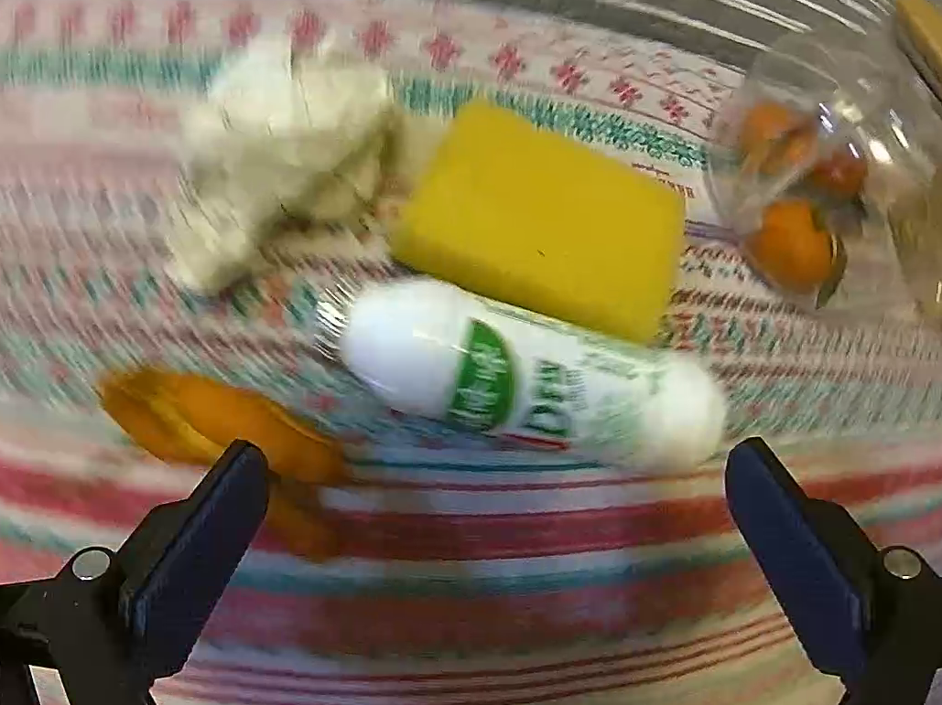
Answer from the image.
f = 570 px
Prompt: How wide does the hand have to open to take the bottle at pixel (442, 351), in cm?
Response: 3 cm

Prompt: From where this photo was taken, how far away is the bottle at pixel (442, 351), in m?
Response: 0.14 m from the camera.

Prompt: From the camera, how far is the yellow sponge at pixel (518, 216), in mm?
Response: Close to 163 mm.

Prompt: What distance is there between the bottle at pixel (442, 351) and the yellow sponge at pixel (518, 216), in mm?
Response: It comes to 48 mm.

